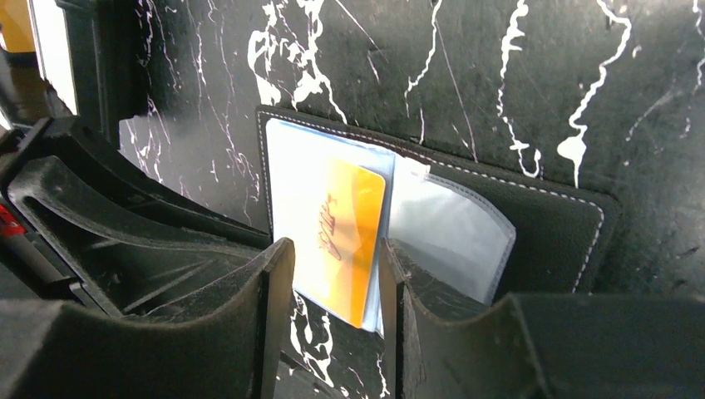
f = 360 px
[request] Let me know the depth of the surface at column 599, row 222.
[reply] 10.7 cm.
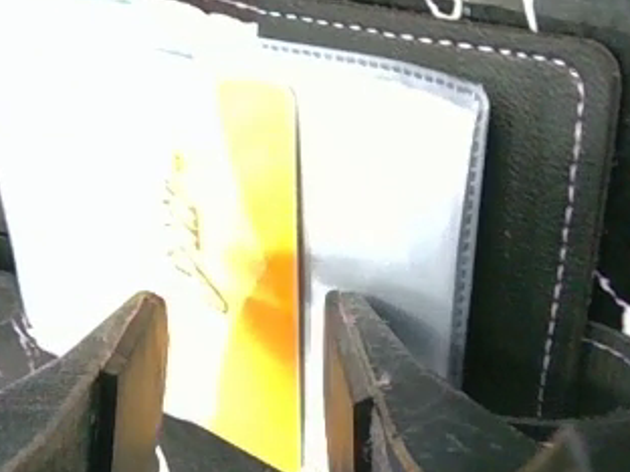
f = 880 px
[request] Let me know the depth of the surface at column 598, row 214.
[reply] 11.9 cm.
